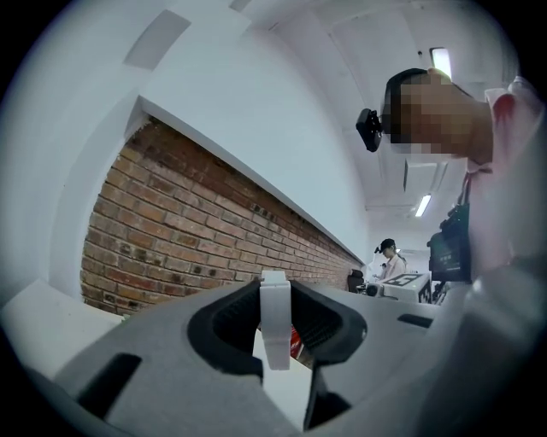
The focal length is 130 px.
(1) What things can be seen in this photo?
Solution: A brick wall section, white walls, ceiling lights, two people with dark headgear, a black gripper and a white object between its jaws.
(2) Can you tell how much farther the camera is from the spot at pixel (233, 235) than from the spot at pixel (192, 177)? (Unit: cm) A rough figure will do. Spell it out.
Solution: Fifteen centimetres
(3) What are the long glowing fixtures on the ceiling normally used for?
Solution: Lighting the room.
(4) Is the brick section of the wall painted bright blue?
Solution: No, the bricks are reddish-brown.
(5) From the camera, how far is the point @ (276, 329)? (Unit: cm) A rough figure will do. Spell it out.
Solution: Nine centimetres
